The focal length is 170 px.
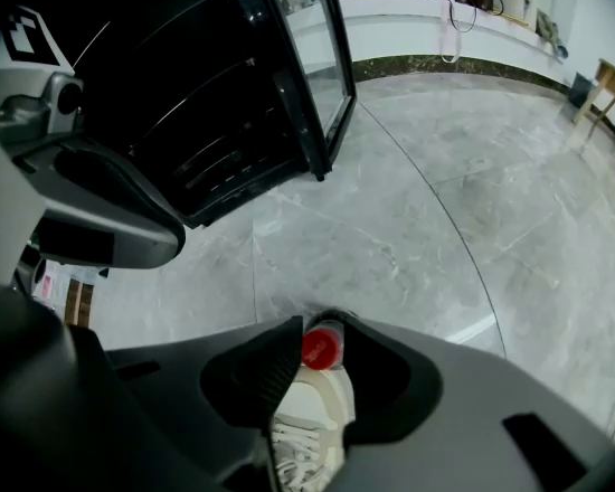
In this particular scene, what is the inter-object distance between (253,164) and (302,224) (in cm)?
20.7

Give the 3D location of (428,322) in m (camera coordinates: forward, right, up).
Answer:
(0.214, 0.185, -0.123)

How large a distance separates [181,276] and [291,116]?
1.603ft

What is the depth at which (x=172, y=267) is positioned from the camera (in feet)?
1.498

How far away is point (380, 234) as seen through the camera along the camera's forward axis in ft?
0.954

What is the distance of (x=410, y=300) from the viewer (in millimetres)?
236

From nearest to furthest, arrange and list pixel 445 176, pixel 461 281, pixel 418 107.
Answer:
pixel 461 281 < pixel 445 176 < pixel 418 107

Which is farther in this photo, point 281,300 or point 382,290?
point 281,300

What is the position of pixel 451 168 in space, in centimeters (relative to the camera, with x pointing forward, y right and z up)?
(28.3, 32.5, 17.4)

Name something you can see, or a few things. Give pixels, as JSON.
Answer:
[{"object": "soda bottle", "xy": [320, 349]}]

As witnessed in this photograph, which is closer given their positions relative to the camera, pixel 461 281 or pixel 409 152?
pixel 461 281

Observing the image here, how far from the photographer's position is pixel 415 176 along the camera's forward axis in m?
0.307

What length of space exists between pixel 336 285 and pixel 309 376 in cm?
15.0

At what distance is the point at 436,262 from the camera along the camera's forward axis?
239 millimetres

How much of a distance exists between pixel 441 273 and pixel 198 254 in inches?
22.14

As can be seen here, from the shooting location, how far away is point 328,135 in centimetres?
34.9

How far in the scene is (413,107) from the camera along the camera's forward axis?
1.286 feet

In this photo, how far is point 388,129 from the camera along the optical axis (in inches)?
15.12
